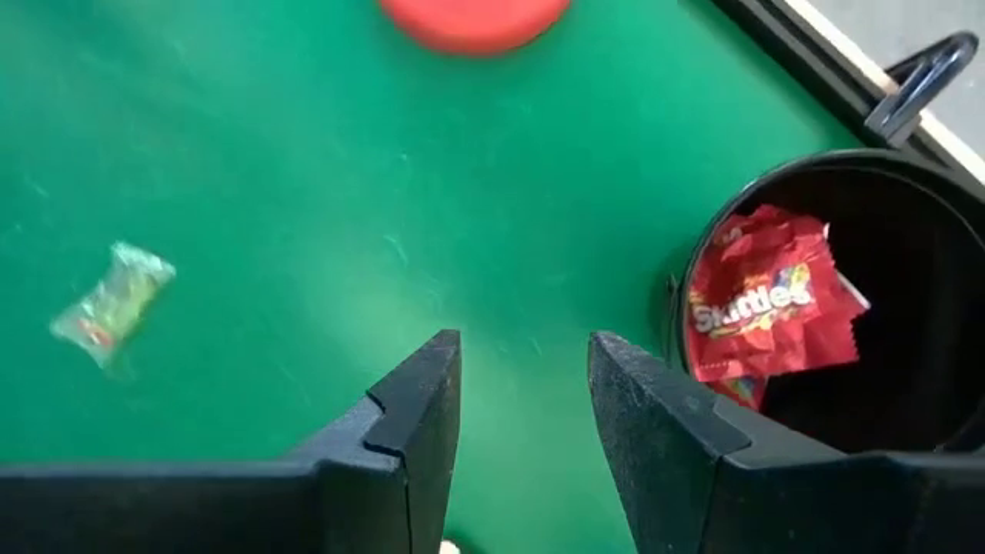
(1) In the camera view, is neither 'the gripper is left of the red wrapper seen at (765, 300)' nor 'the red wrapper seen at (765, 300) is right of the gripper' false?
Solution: yes
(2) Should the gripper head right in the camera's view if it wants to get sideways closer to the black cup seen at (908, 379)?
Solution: yes
